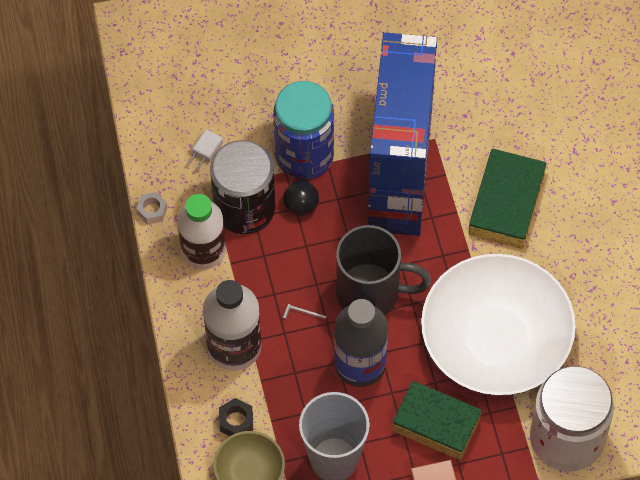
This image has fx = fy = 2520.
Distance from the nut @ (231, 409) to the box @ (401, 132)? Give it in metres. Reply in plain English. Answer: Around 0.4 m, point to point.
What distance separates the cup @ (334, 434) from the camera? Give it in metres. Reply in plain English. Answer: Maybe 2.9 m.
Camera distance of the box @ (401, 132)? Give it in metres. Reply in plain English. Answer: Close to 2.8 m.
How far is the surface at (415, 195) from me, looking through this camera? Give it in metres. Reply in plain English. Answer: Close to 2.9 m.
Is the bottle @ (360, 344) nearer than 5 m to the camera or not? Answer: yes
what depth is the nut @ (231, 409) at
Give it in metres. Reply in plain English. Answer: Looks like 2.9 m.
Estimate the camera's range to the surface at (370, 427). Give it in metres. Reply in plain English. Answer: Approximately 2.9 m.
